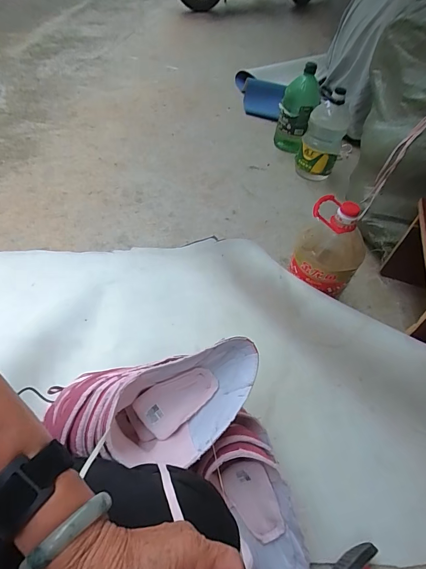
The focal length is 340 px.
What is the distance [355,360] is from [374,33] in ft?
5.135

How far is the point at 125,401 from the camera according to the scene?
51.2 cm

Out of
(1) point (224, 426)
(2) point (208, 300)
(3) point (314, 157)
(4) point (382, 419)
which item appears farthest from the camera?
(3) point (314, 157)

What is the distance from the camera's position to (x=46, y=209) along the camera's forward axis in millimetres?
1159

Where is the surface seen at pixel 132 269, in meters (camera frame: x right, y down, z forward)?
(-0.243, -0.046, 1.016)

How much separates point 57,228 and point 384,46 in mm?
1295

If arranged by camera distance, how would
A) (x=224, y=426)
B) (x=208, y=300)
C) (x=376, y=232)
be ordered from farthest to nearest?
1. (x=376, y=232)
2. (x=208, y=300)
3. (x=224, y=426)

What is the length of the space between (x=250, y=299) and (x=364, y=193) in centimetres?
56.0

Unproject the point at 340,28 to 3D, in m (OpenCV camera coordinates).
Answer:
(0.667, -1.340, 1.760)

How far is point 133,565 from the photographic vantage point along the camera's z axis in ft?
0.725

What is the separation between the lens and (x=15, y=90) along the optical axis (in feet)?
5.288

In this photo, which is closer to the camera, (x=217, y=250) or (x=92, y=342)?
(x=92, y=342)

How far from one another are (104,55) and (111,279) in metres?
1.890

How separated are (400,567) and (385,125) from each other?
3.699 feet

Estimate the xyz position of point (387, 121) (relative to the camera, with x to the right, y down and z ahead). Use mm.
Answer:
(548, -512, 1053)

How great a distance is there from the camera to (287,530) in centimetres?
56.4

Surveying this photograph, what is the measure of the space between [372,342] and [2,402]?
28.46 inches

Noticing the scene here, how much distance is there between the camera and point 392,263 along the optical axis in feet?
3.448

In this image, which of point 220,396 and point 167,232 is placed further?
point 167,232

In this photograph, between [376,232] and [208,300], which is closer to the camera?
[208,300]

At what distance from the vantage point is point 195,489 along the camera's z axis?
0.346 m

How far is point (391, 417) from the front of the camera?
770mm

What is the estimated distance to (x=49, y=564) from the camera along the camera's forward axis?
0.215m
